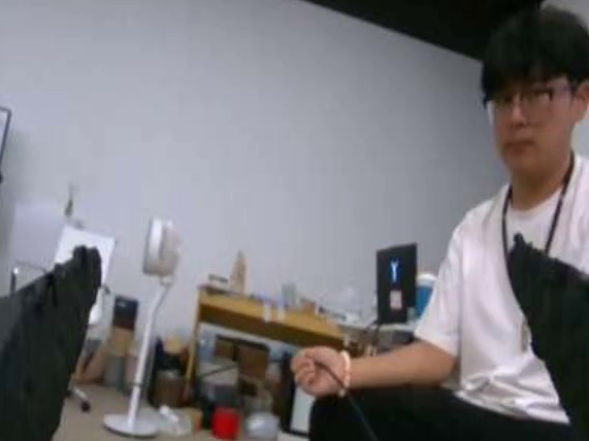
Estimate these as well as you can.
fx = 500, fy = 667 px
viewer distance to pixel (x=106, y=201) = 14.5 ft
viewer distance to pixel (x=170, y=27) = 15.6 ft
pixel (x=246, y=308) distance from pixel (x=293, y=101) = 6.0 ft
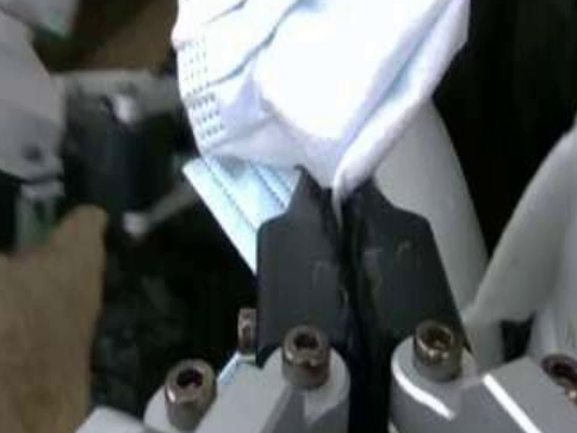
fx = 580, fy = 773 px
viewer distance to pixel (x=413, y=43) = 0.4 ft
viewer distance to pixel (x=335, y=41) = 0.5 ft
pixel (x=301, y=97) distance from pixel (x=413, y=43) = 0.1 ft
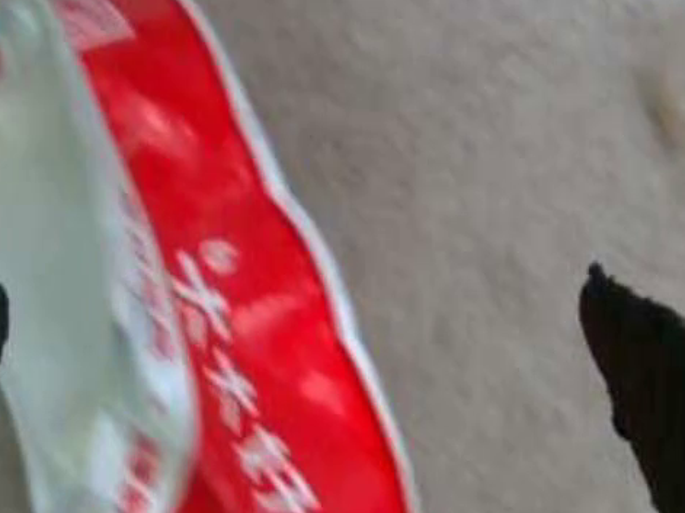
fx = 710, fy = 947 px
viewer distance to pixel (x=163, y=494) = 0.5 ft
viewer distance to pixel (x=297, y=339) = 0.7 ft
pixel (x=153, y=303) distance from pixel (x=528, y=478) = 0.4 ft
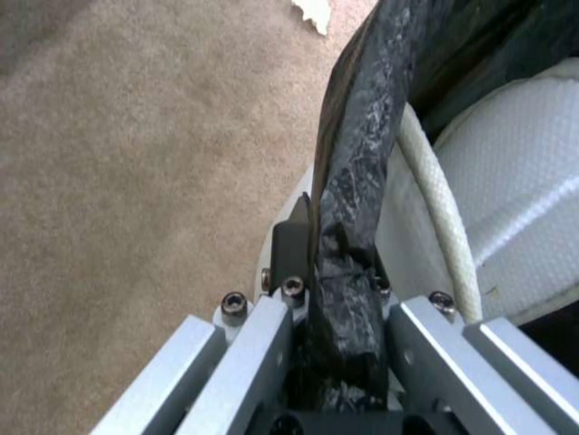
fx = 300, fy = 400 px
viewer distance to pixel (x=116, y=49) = 1.7 ft
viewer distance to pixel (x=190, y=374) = 0.2 ft
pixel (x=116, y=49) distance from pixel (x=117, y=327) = 1.2 ft
